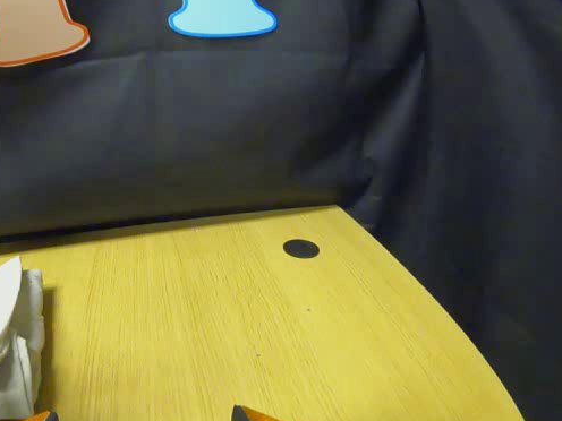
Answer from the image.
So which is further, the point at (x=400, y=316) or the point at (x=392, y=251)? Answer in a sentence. My answer is the point at (x=392, y=251).
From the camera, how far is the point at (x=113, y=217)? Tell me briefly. Maybe 538 mm.
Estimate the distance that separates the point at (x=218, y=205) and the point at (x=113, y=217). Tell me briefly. About 175 mm.
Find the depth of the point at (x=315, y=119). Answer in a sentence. It's about 597 mm away.
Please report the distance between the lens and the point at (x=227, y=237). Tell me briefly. Roughly 569 mm.
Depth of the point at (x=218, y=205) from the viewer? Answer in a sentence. The depth is 605 mm.
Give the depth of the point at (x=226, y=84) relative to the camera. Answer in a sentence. The point at (x=226, y=84) sits about 512 mm away.
